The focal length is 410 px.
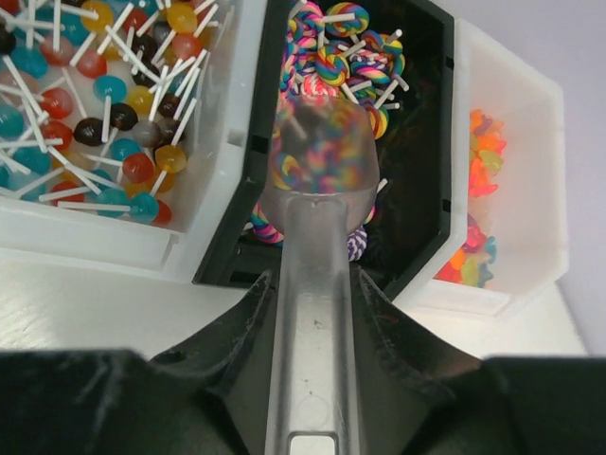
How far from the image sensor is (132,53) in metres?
0.197

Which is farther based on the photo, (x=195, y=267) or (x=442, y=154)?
(x=442, y=154)

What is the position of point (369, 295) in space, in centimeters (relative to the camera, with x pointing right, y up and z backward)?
(1.9, -1.9, -11.3)

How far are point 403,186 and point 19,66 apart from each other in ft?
0.672

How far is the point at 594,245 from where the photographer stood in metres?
0.369

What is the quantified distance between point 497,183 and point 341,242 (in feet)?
0.752

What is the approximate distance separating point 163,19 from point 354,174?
137 millimetres

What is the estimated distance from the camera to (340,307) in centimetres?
12.8

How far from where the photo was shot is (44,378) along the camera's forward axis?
0.103 ft

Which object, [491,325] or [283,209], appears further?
[491,325]

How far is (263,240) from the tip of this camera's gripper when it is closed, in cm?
6.5

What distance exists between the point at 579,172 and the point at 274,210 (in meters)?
0.316

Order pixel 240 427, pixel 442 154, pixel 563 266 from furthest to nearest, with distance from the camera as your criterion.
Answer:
pixel 563 266 → pixel 442 154 → pixel 240 427

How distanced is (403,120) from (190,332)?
18.1 cm

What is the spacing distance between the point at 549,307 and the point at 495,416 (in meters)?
0.412

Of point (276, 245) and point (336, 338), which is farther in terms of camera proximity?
point (276, 245)

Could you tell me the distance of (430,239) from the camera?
0.714ft

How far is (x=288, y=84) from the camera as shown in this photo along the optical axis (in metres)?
0.228

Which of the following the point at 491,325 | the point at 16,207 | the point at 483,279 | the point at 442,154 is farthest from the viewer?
the point at 491,325

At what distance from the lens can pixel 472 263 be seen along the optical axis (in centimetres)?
30.0

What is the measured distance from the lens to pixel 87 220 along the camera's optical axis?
166mm

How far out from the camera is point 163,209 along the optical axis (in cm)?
20.5

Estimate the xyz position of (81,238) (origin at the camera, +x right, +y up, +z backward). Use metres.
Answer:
(-0.089, -0.004, -0.167)

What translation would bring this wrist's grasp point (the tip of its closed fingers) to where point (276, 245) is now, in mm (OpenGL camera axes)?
(-19, 8, -59)

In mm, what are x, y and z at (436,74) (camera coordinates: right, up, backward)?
(82, 93, -241)

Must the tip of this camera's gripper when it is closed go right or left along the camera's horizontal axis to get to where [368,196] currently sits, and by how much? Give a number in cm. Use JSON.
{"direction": "right", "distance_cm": 2.3}

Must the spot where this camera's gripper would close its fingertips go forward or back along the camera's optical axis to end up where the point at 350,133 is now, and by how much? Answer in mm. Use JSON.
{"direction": "forward", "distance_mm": 35}
